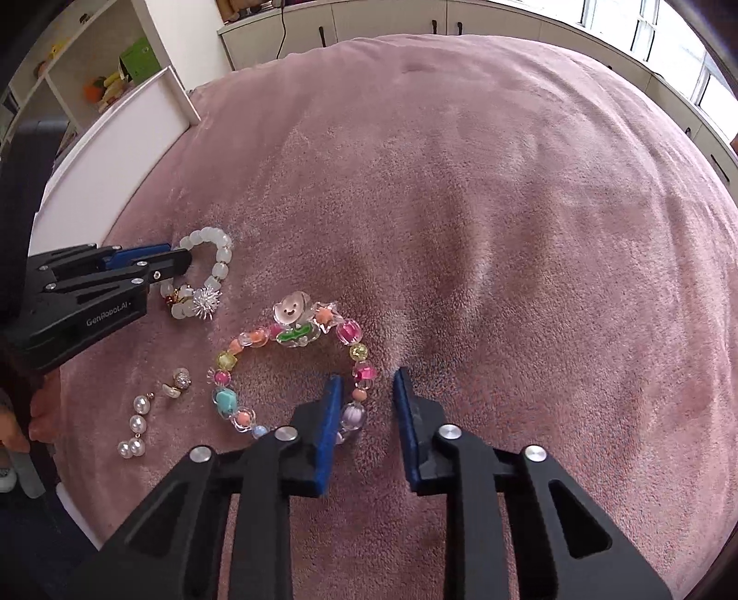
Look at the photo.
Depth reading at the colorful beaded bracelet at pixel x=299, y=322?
About 12.8 centimetres.
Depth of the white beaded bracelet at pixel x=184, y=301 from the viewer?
I'd estimate 14.7 centimetres.
